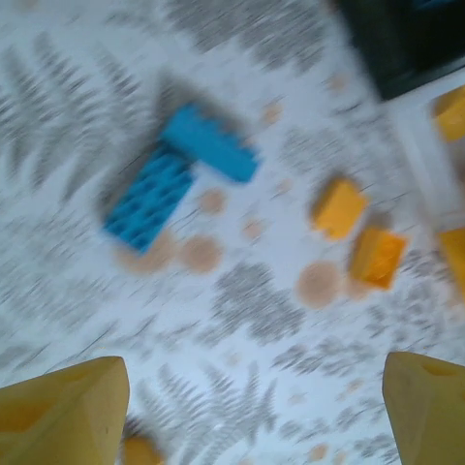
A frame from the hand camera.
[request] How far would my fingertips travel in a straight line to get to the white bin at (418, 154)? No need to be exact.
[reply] 256 mm.
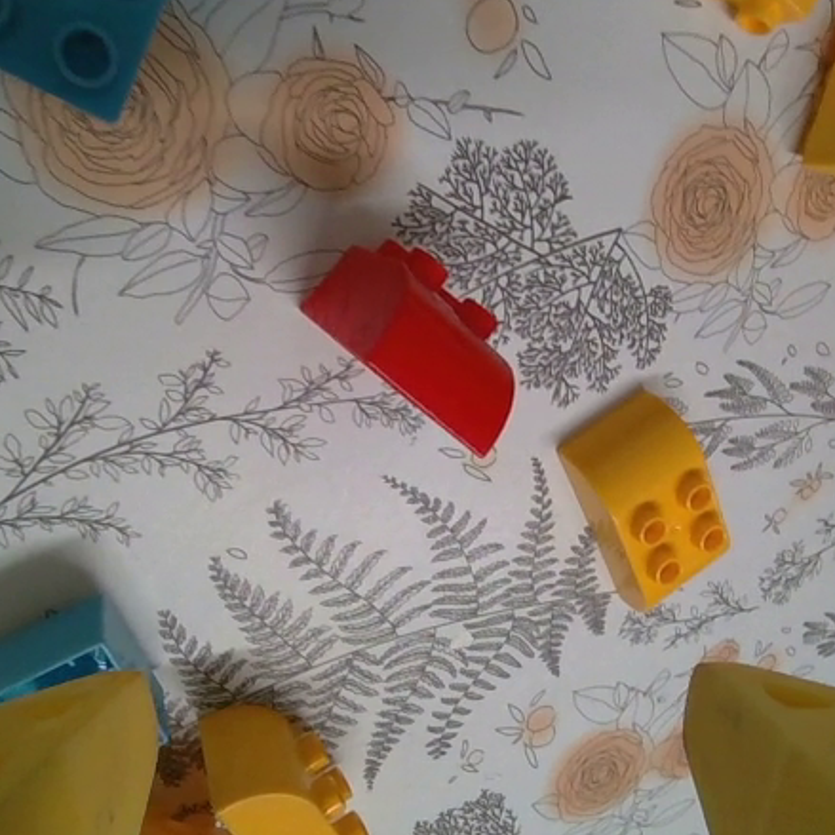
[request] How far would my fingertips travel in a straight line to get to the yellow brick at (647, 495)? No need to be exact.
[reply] 123 mm.
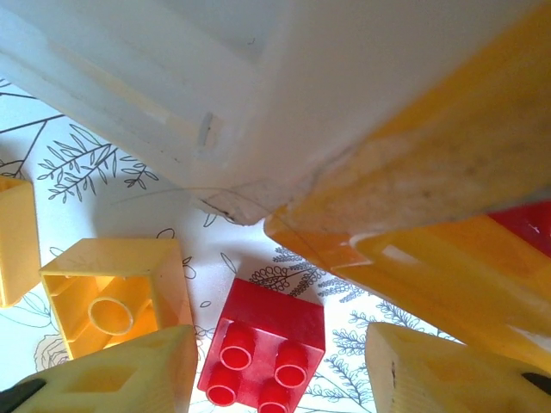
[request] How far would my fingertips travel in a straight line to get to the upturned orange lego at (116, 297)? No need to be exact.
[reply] 47 mm.
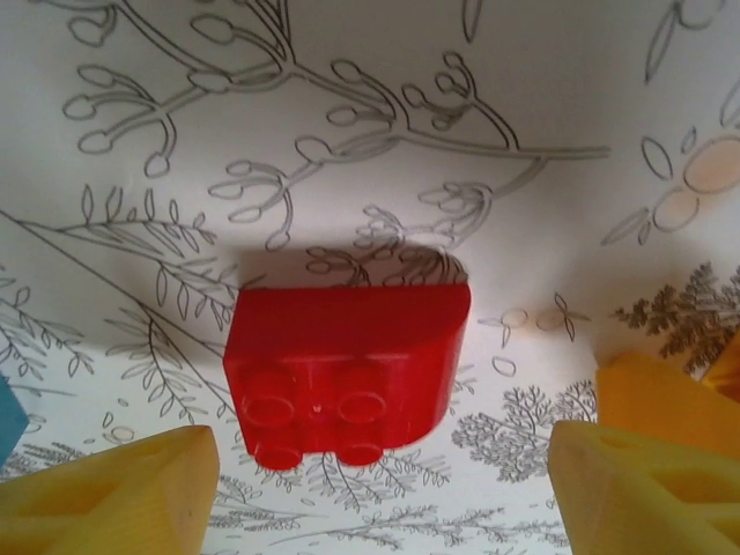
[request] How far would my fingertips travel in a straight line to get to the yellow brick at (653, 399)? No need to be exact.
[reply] 61 mm.
